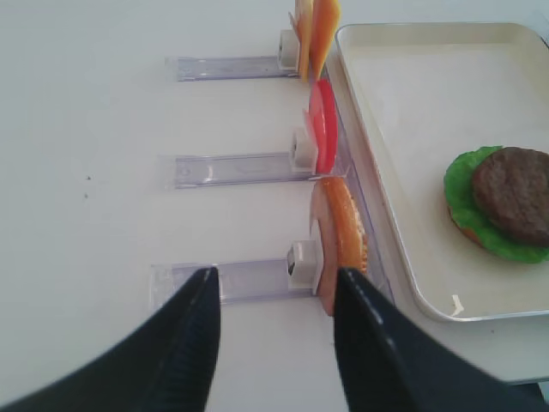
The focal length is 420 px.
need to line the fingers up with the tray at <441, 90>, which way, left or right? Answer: right
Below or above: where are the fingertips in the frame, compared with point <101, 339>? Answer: above
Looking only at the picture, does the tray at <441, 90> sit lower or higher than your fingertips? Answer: higher
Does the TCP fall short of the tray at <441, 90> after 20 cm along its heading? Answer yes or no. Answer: yes
